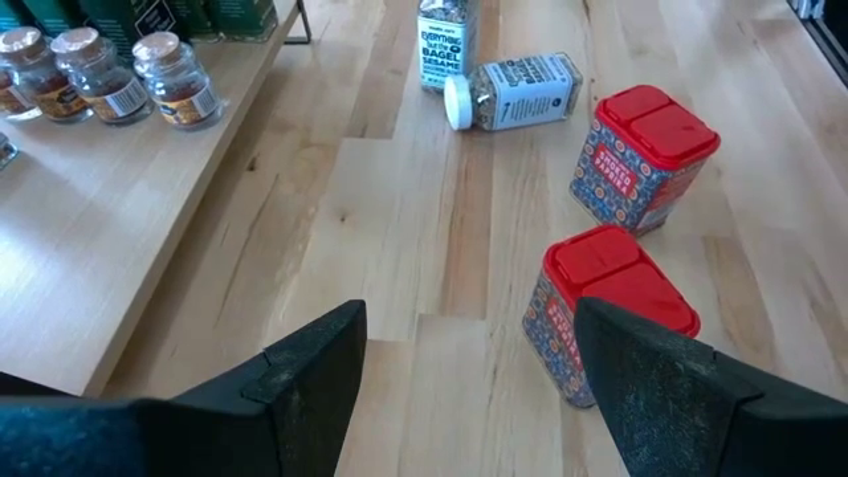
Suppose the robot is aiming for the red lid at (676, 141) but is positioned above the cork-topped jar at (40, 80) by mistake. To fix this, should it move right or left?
right
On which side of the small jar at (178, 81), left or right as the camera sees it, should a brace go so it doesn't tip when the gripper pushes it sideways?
left
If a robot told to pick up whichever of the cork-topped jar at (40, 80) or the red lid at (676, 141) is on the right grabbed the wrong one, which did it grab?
the cork-topped jar
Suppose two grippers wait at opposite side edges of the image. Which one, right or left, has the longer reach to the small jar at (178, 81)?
right
